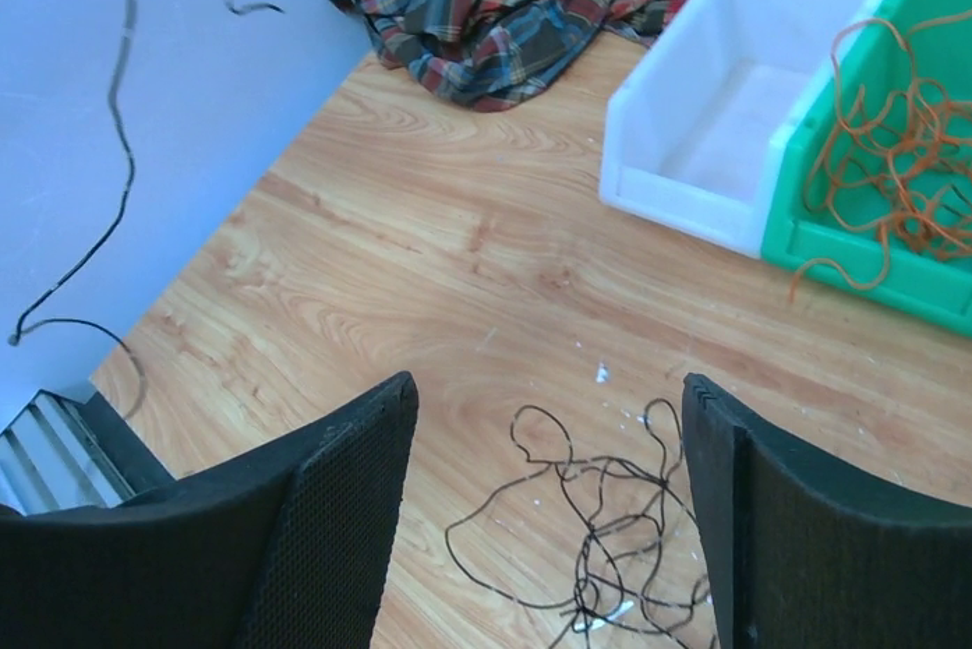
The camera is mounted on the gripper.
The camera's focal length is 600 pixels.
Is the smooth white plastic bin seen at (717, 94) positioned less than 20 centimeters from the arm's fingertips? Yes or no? no
